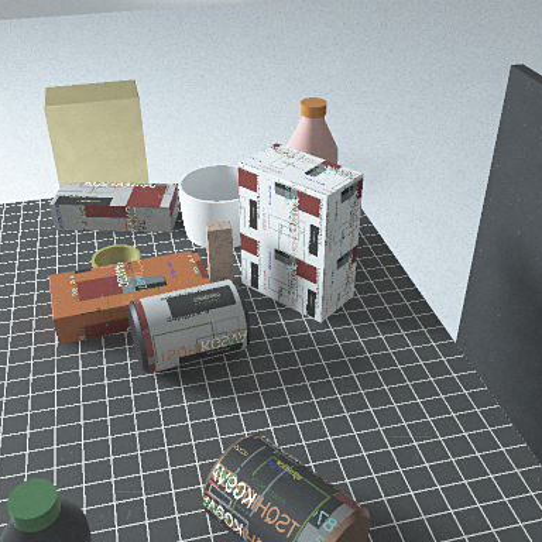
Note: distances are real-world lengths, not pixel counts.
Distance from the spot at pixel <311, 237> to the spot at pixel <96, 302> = 23.8 cm
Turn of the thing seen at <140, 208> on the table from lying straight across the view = 3 deg
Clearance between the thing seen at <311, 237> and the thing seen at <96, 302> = 4.4 cm
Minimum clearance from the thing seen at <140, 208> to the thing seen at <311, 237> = 14.6 cm
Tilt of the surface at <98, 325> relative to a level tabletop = 90 deg
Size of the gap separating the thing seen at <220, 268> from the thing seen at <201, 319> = 3.1 cm
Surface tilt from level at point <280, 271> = 90 deg
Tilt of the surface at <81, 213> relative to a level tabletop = 90 deg
